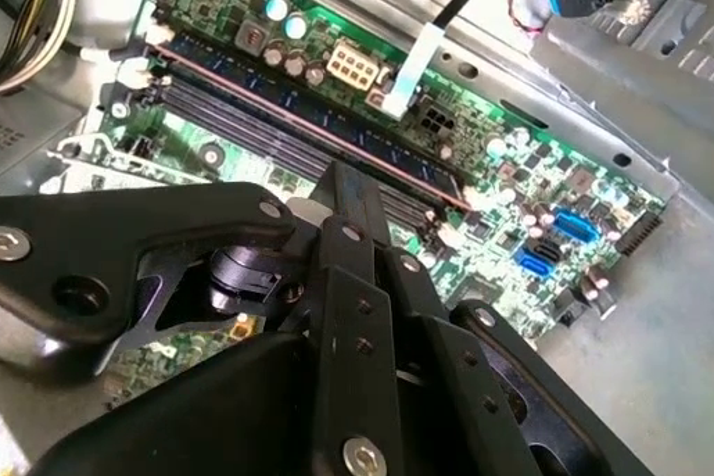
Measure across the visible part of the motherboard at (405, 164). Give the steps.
Physical size ≈ 23.3 cm
Endpoints: (148, 65), (630, 252)
Size in pixels = √((630 - 148)² + (252 - 65)²) = 517 px
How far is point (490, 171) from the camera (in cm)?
24.6
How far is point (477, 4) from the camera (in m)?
0.22
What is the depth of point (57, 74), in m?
0.24
